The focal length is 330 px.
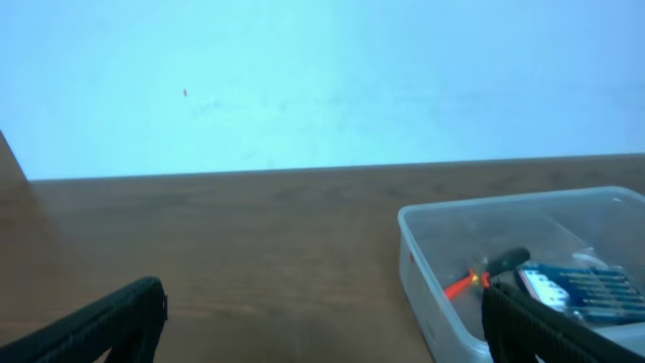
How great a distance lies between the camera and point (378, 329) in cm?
36.2

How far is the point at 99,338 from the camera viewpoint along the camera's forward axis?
7.0 centimetres

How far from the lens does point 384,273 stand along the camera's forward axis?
0.433m

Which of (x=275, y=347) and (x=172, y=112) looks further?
(x=172, y=112)

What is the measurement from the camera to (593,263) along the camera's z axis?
0.438 meters

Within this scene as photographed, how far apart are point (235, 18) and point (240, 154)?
0.807 feet

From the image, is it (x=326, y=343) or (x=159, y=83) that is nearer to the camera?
(x=326, y=343)

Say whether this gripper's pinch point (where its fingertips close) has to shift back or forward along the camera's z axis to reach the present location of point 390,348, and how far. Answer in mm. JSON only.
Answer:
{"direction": "forward", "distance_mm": 247}

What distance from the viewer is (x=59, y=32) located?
53.1 centimetres

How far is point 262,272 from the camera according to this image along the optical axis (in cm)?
43.7

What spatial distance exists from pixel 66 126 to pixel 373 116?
580mm

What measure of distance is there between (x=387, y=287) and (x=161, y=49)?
52.4cm

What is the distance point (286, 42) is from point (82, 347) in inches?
21.99

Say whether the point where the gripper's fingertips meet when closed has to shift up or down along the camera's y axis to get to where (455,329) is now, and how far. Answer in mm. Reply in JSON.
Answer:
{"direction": "down", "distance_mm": 80}

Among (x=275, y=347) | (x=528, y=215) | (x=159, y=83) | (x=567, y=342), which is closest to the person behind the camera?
(x=567, y=342)

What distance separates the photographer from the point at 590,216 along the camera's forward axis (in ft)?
1.440

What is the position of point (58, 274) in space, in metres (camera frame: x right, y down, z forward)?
(-0.358, 0.125, 0.436)

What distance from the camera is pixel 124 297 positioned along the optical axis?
3.11 inches

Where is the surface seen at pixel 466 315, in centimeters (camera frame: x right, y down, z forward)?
(16.2, 15.2, 37.2)

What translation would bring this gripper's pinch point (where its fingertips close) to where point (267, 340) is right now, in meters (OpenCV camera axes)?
(-0.060, 0.137, 0.256)

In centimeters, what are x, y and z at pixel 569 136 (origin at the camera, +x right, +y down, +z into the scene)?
(51.0, -9.4, 67.3)

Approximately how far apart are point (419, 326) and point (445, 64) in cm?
44.7

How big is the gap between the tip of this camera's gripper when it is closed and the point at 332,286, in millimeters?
335

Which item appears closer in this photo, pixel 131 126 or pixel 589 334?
pixel 589 334

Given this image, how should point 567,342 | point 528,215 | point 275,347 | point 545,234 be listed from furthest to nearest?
point 545,234 > point 528,215 > point 275,347 > point 567,342

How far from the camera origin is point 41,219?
0.544 meters

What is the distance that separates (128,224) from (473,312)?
52.1 centimetres
